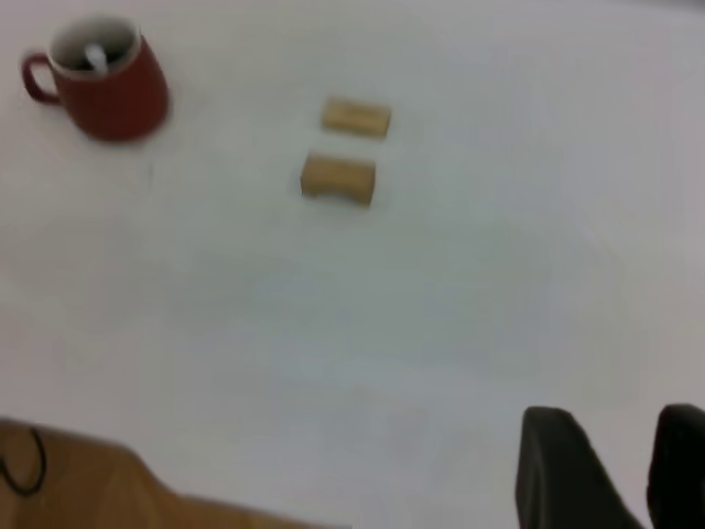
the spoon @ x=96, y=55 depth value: 598 mm
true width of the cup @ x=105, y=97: 92 mm
